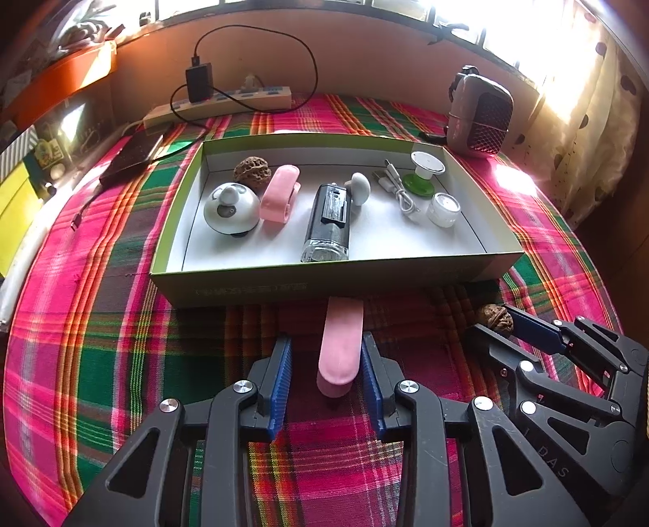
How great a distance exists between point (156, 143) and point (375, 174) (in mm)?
269

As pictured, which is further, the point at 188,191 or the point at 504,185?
the point at 504,185

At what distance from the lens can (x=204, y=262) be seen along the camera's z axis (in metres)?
0.150

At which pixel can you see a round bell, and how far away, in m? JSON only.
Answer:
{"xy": [231, 208], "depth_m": 0.155}

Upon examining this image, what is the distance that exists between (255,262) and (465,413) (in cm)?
14.0

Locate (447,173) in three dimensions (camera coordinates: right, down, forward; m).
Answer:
(0.128, -0.106, 0.222)

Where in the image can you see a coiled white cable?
(398,190)

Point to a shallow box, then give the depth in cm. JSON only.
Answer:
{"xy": [333, 279], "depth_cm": 12.7}

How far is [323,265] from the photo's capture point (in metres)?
0.116

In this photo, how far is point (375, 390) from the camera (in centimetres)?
8.0

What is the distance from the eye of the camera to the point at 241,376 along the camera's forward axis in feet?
0.381

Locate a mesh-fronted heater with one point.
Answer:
(480,111)

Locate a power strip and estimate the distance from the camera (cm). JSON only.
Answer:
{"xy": [227, 103], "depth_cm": 30.1}

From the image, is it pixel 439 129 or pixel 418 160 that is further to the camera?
pixel 439 129

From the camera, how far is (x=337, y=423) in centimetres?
10.8

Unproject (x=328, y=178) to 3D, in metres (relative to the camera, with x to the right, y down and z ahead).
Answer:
(0.004, -0.088, 0.214)

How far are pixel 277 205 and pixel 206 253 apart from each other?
58mm

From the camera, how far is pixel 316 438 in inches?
4.03

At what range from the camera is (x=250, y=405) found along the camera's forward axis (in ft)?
0.242

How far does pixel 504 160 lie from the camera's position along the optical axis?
0.355m

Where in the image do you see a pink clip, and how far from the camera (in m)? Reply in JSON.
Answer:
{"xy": [339, 348], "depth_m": 0.109}

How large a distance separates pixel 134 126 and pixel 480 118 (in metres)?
0.570

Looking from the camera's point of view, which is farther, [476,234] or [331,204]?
[476,234]
